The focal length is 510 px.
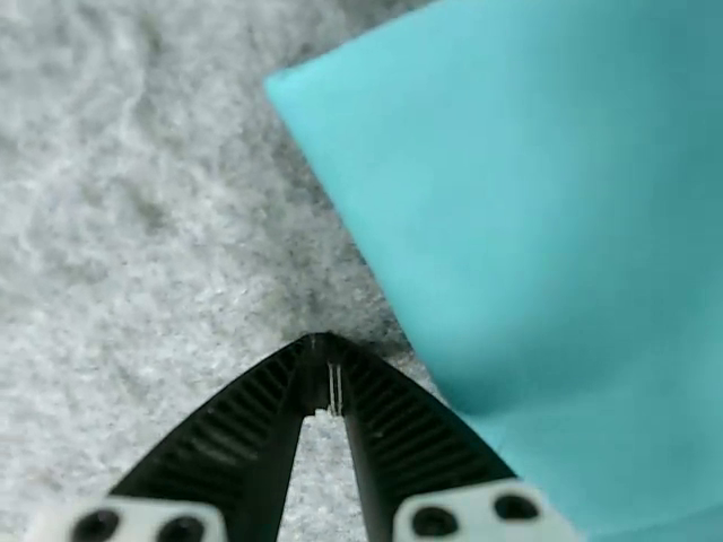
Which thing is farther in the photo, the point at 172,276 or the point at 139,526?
the point at 172,276

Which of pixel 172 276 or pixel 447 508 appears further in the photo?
pixel 172 276

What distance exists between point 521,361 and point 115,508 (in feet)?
0.302

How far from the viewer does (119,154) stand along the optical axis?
111 mm

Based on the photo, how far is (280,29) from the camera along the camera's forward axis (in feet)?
0.324

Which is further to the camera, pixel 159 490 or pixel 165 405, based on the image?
pixel 165 405

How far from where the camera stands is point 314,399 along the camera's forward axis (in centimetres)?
11.6

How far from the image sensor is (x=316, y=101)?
95mm

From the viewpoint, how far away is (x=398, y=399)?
0.325 ft

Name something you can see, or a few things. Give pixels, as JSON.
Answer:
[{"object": "teal shirt", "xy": [532, 226]}]

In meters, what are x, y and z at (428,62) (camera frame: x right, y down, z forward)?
(0.014, -0.036, 0.091)

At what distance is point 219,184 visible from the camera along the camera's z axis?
11.5cm

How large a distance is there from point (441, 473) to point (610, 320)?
64mm

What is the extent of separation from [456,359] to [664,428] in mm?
59

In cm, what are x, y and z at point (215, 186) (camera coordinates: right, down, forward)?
(-3.0, -1.7, 11.5)

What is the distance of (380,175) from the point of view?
0.104m

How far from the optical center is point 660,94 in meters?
0.097

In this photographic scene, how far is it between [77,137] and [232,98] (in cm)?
3.4
